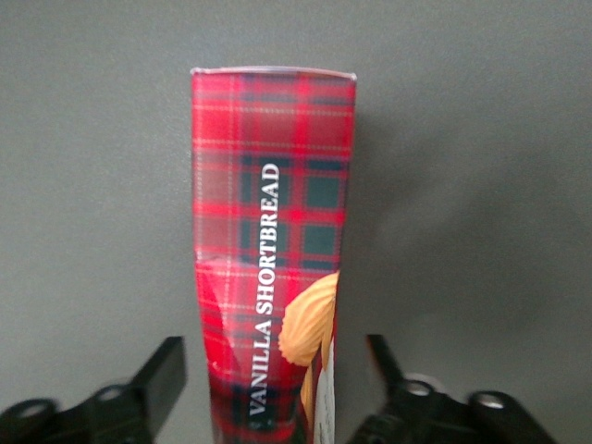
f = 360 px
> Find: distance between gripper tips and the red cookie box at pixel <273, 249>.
0.088 m
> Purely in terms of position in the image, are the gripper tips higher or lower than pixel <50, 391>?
higher
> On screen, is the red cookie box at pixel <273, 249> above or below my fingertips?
above
